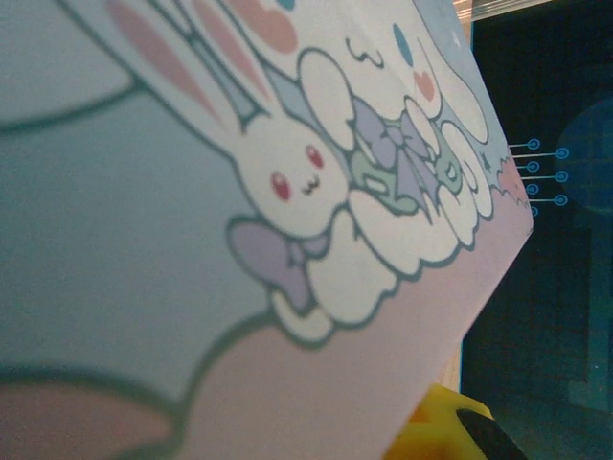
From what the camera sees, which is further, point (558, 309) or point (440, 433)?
point (558, 309)

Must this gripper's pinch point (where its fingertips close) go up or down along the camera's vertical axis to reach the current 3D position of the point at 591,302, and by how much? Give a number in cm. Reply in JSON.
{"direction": "down", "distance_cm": 7.5}

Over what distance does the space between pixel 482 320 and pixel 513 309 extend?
0.054 m

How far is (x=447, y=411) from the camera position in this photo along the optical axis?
0.201ft

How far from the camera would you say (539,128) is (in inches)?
23.62

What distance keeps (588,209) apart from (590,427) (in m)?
0.322

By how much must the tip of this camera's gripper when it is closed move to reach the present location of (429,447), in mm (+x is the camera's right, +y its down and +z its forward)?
(17, -2, -39)

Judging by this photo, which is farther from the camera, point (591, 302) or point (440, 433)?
point (591, 302)

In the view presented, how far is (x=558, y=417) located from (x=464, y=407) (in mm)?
669

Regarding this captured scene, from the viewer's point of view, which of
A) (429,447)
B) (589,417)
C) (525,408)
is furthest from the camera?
(525,408)

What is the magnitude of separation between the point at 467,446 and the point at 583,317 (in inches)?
25.44

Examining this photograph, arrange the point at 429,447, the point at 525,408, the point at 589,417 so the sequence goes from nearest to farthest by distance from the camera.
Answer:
the point at 429,447, the point at 589,417, the point at 525,408

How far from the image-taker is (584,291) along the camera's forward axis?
0.556m

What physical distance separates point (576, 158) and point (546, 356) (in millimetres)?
312

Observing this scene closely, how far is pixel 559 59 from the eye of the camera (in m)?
0.590

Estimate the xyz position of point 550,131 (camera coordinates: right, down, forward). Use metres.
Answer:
(0.391, -0.157, 0.592)

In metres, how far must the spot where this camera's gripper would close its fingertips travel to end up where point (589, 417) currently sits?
0.660

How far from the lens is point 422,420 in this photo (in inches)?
2.30

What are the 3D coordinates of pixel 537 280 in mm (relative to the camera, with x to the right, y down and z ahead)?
(369, 81, 590)

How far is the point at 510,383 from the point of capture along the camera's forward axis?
0.602m

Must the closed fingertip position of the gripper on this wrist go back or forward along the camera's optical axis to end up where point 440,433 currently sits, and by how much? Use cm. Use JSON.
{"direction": "back", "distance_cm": 3.7}

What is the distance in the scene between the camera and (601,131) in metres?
0.556

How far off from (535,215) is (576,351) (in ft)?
0.703

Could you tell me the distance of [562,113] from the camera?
58.4 centimetres

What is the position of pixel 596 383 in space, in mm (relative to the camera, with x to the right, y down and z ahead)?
(426, 227, 543)

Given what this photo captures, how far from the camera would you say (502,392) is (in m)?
0.607

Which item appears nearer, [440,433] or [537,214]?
[440,433]
